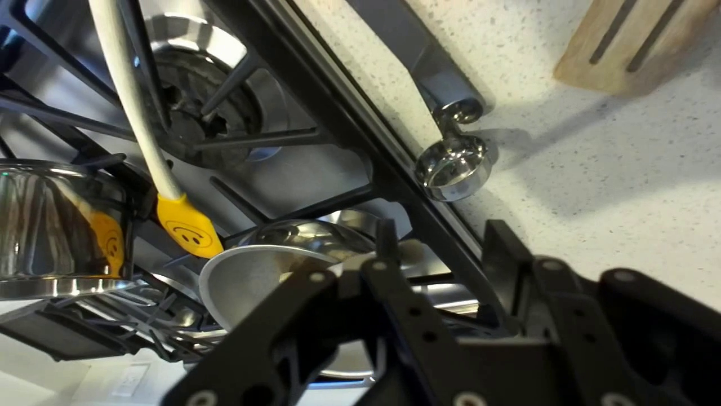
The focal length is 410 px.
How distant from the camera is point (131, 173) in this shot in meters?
0.41

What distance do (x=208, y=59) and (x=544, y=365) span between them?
0.34 metres

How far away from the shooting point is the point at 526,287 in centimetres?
12.8

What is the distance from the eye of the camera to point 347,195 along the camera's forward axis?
0.34m

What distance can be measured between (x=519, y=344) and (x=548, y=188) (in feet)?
0.90

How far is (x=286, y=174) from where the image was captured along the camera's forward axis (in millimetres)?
445

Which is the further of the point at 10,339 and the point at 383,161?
the point at 10,339

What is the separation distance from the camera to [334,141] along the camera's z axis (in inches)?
11.66

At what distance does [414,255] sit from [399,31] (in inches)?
7.86

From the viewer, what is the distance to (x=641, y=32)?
221mm

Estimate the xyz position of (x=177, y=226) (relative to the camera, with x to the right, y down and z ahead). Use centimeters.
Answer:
(-18.9, 2.3, 42.0)

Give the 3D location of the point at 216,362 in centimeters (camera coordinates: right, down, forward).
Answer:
(-3.1, 3.3, 8.7)

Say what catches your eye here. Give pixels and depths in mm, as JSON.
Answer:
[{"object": "speckled white counter", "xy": [631, 151], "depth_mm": 298}, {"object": "yellow-headed spatula", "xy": [190, 225], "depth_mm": 413}]

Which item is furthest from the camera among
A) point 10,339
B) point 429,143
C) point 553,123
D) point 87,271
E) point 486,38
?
point 10,339

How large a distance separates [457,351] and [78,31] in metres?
0.39

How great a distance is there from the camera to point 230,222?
1.634 feet

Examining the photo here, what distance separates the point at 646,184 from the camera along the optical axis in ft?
1.04

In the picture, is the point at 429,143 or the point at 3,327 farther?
the point at 3,327
